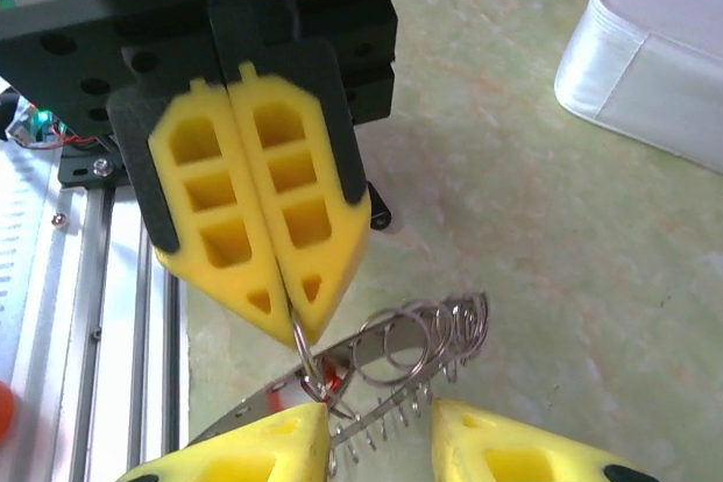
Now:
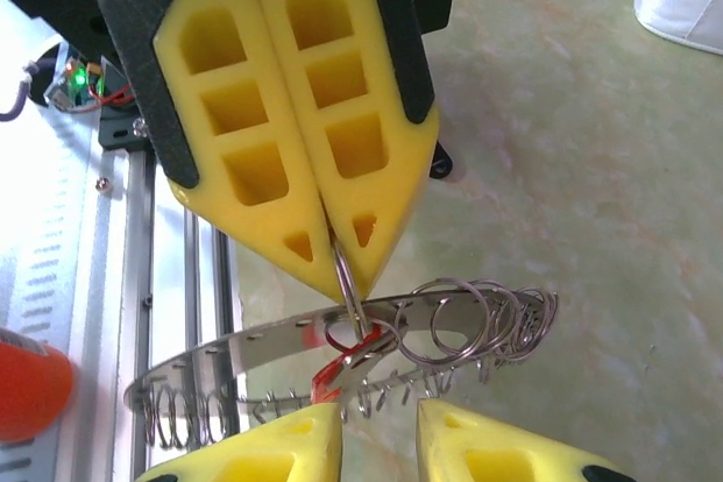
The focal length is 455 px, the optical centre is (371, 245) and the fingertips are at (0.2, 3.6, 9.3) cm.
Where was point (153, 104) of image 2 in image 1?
[145, 189]
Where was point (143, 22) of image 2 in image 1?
[141, 126]
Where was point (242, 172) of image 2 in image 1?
[214, 241]
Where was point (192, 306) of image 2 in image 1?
[141, 341]
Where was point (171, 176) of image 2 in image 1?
[156, 244]
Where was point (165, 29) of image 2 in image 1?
[159, 132]
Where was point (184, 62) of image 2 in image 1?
[172, 156]
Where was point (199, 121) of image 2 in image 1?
[182, 201]
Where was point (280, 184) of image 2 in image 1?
[244, 251]
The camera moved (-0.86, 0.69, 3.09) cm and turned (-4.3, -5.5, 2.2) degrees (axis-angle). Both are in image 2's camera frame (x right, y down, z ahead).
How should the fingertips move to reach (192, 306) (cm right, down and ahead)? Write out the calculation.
Match in image 1: (141, 341)
Lens distortion: small
Without the rotation = (141, 341) rotated by (4.3, 5.5, -2.2) degrees = (199, 310)
Parallax in x = 199 - 192 = 7 px, too small to triangulate
Estimated depth ≈ 27.7 cm
Right of the camera = (x - centre x) · depth / focal length = (192 - 371) · 27.7 / 455 = -10.9 cm
Down from the camera = (y - centre y) · depth / focal length = (306 - 245) · 27.7 / 455 = 3.7 cm
From the fingertips = (right, down, depth) - fingertips = (-10.9, 3.7, 27.7) - (0.2, 3.6, 9.3) = (-11.1, 0.1, 18.4) cm
If I closed now, would that point be between the fingertips? no
